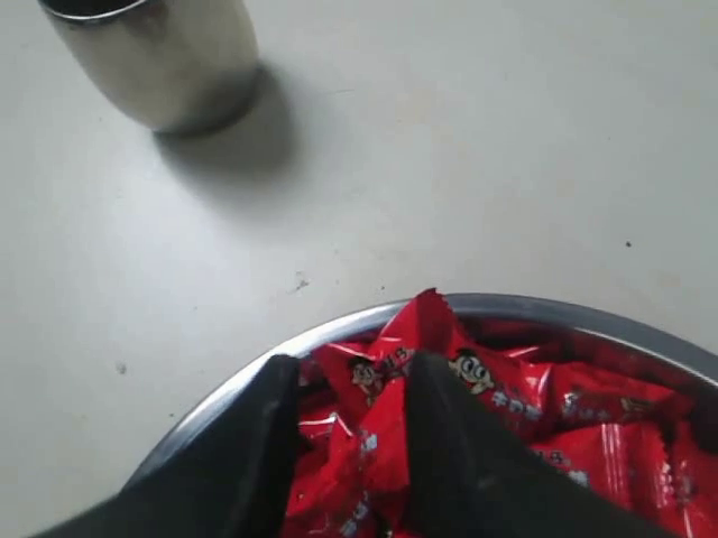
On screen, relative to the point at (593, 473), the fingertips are higher.
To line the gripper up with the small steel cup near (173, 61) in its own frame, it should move 7.0 cm left and 6.3 cm up.
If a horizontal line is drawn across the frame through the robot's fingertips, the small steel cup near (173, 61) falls above it.
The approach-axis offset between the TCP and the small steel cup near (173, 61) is 12.9 cm.
